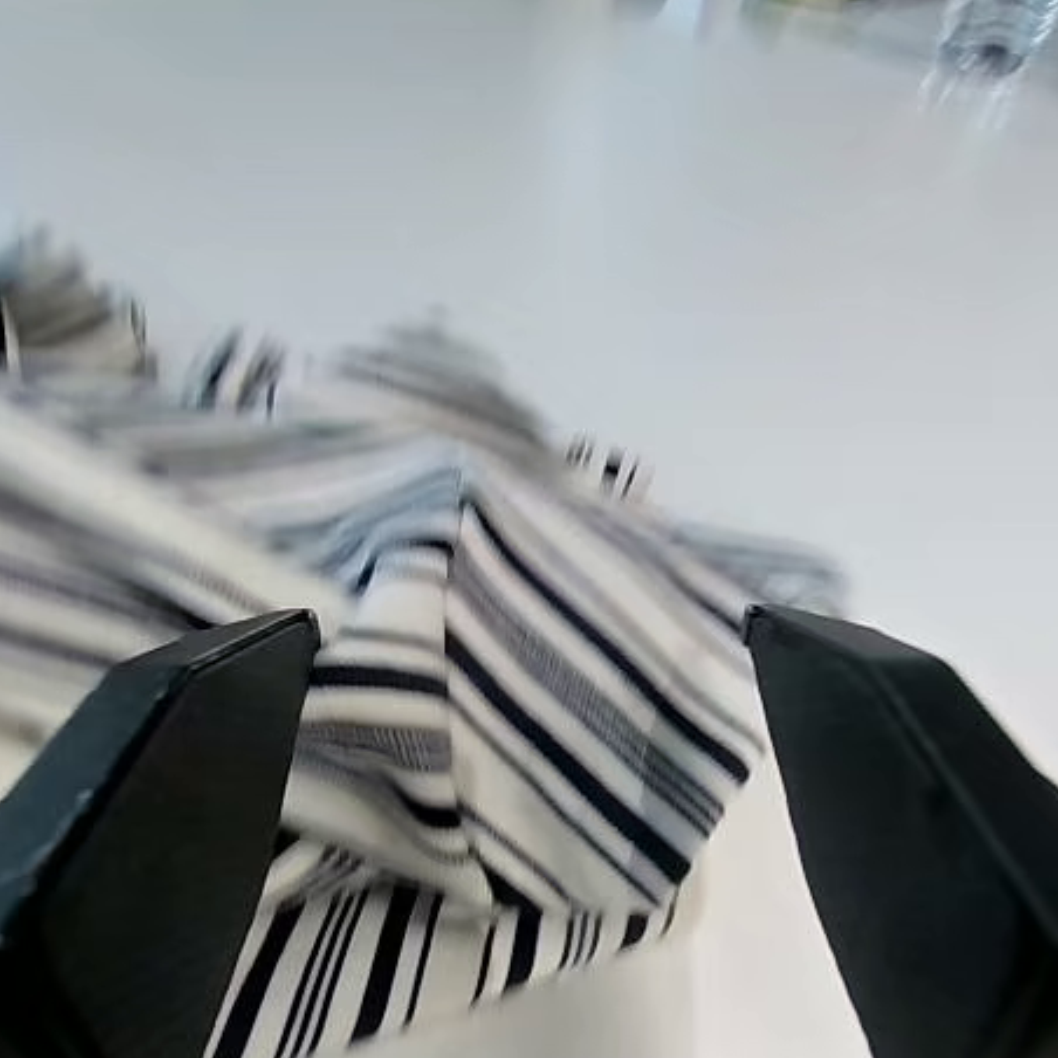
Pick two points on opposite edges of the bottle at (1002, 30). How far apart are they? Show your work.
Real size ≈ 7.2 cm
Edges: (942, 30), (1052, 30)
Size in pixels = 1052 - 942 = 110 px
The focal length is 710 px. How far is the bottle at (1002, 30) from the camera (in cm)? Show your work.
Distance from the camera = focal length × real size / size in pixels = 710 × 7.2 / 110 = 46.5 cm
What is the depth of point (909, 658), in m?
0.071
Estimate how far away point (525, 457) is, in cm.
19.8
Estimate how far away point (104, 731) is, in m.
0.064
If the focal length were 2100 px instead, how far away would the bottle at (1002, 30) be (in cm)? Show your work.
Distance from the camera = focal length × real size / size in pixels = 2100 × 7.2 / 110 = 137.5 cm
